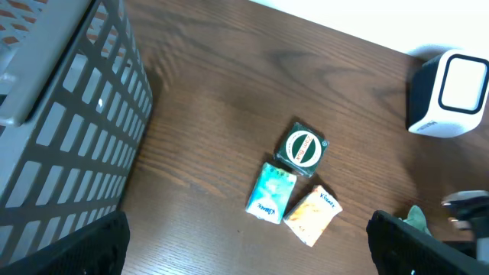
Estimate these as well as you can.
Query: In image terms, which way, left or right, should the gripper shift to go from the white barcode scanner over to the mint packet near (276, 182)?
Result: left
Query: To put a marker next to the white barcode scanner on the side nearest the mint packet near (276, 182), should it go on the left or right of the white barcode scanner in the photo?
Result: left
